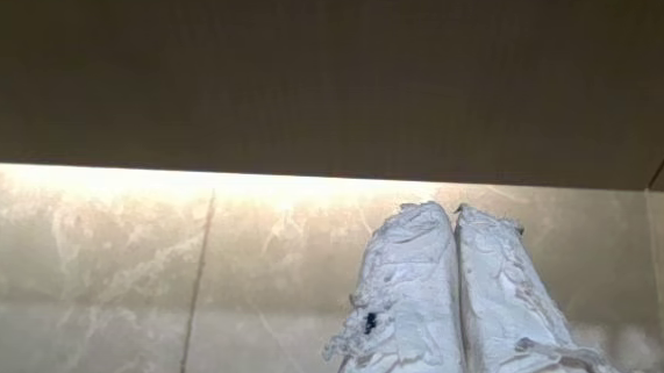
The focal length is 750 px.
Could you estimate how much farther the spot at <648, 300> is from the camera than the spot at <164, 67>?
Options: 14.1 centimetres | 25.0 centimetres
25.0 centimetres
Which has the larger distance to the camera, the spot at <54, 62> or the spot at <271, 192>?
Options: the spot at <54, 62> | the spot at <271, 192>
the spot at <271, 192>
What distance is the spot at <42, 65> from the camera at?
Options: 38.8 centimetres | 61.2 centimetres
61.2 centimetres
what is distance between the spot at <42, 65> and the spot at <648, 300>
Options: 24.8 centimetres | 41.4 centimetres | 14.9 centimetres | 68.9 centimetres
68.9 centimetres
